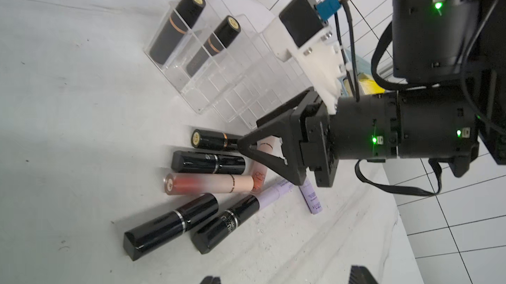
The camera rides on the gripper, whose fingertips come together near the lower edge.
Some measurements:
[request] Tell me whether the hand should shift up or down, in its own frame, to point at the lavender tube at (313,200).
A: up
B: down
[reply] B
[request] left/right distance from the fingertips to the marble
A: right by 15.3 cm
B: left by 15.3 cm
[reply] B
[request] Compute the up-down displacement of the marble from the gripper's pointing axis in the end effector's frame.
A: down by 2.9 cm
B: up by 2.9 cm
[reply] B
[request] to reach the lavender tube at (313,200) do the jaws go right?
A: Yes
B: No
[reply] A
